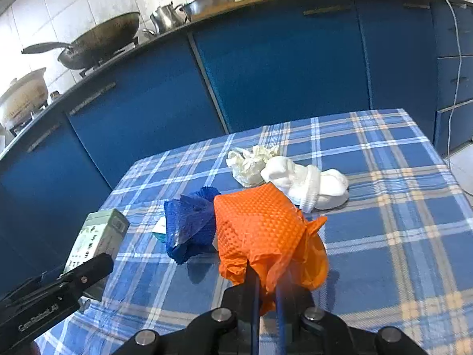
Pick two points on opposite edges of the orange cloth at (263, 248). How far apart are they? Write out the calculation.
True size: about 5.8 cm
Opposite edges: (219, 252), (322, 243)
Size in the image = sqrt((322 - 219)^2 + (252 - 243)^2) = 103 px
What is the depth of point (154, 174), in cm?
43.0
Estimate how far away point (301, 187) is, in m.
0.23
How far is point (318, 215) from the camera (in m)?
0.24
